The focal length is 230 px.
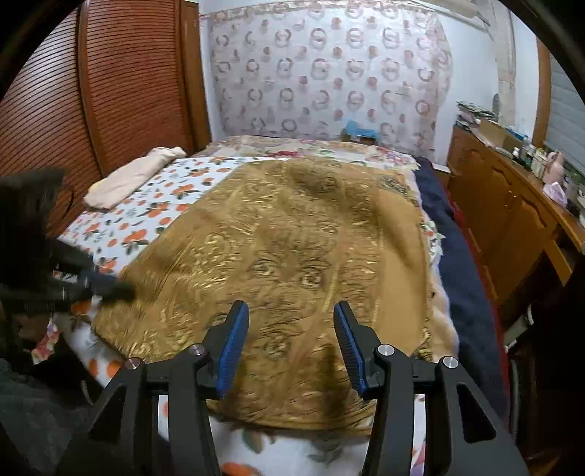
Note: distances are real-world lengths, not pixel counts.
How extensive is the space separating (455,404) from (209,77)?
2.62m

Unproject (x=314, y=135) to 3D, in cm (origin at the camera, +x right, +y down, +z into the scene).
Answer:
(23.4, -112.8, 201.7)

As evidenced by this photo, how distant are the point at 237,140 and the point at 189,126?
0.37 meters

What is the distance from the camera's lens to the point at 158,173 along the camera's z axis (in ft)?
1.67

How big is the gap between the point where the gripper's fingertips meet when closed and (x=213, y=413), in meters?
0.12

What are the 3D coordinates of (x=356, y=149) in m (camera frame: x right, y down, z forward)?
(0.425, -0.647, 1.308)

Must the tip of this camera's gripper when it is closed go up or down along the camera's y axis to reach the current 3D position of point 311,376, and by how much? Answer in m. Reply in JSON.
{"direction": "down", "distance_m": 0.046}

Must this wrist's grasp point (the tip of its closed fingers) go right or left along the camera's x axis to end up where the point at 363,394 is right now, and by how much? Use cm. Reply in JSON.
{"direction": "right", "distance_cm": 2.4}

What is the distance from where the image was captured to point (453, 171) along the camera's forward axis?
1.58 meters

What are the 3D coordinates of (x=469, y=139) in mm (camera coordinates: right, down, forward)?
(1429, -883, 1213)

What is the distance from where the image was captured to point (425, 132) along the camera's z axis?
1.61 m

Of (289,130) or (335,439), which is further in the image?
(289,130)

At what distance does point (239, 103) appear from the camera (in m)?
1.95

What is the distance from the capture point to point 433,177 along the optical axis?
1.06 metres

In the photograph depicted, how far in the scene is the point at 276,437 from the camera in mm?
130

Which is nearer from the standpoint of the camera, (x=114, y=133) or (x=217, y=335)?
(x=217, y=335)

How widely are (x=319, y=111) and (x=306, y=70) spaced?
43.4 cm

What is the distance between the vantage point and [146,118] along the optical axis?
2.966ft

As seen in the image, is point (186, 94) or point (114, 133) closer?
point (114, 133)

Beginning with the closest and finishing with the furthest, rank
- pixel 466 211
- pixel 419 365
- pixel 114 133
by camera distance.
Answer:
pixel 419 365 < pixel 114 133 < pixel 466 211

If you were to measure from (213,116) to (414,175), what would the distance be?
6.642 ft

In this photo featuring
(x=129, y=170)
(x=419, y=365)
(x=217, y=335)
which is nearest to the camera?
(x=419, y=365)

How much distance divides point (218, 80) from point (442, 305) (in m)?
2.60

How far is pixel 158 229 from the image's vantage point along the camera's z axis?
1.068ft

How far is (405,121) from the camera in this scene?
1621 millimetres

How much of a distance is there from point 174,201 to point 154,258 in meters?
0.25

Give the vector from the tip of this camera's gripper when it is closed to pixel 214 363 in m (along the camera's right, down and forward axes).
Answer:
(-0.028, 0.003, -0.060)
